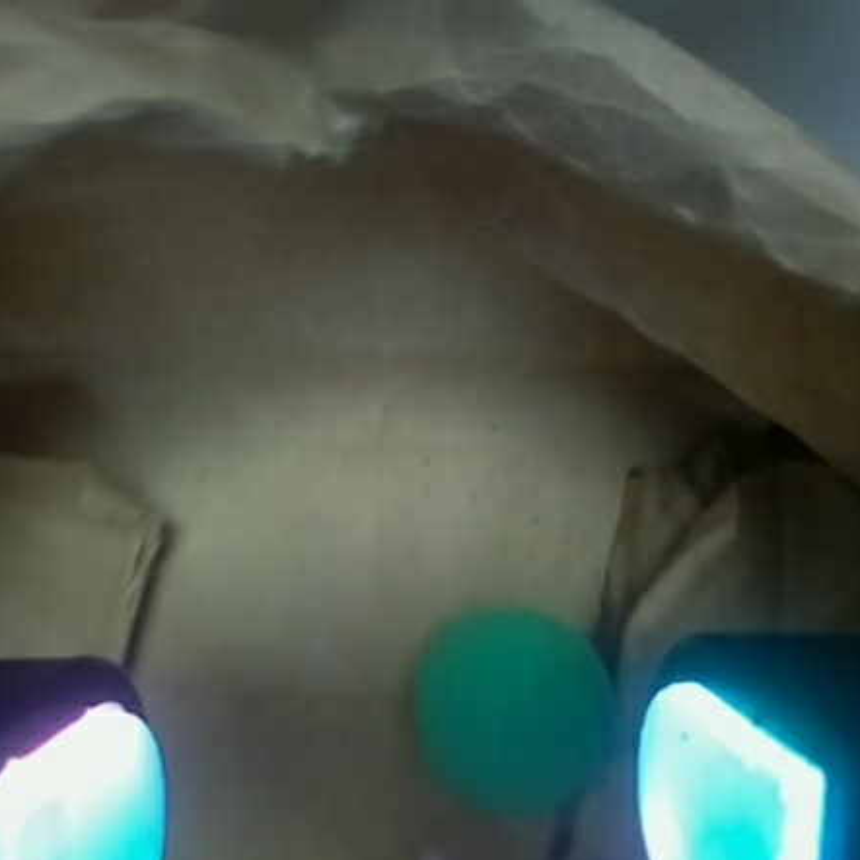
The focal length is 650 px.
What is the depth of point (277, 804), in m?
0.143
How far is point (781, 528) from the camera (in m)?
0.138
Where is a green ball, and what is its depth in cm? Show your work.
Position in the image: (512, 689)
Endpoints: (513, 609), (513, 814)
Size in the image = 814 - 609 = 205 px
Real size ≈ 3.9 cm
Distance = focal length * real size / size in the image = 650 * 3.9 / 205 = 12.4 cm
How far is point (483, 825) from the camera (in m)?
0.142
